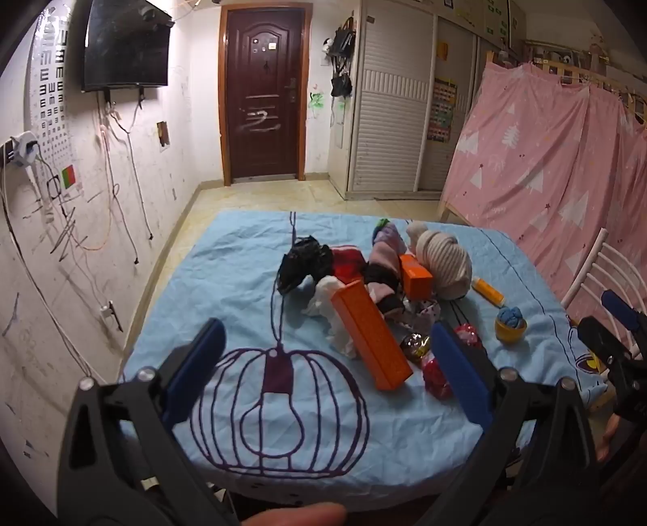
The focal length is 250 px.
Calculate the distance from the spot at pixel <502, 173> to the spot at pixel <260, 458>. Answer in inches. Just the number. 71.8
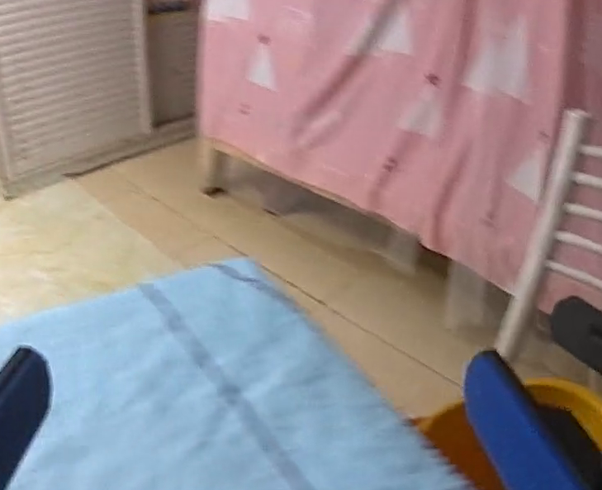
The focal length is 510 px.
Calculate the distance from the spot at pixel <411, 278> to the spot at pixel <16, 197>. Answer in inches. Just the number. 64.0
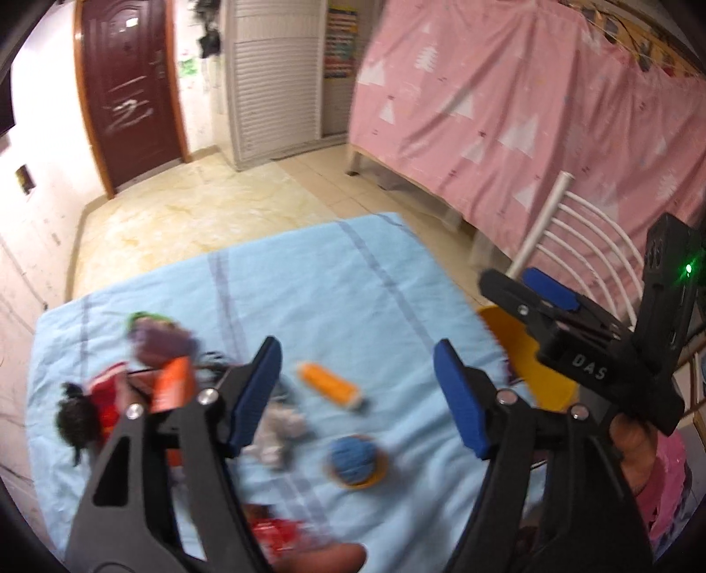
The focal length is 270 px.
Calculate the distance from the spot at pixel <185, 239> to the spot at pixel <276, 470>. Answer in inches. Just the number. 61.6
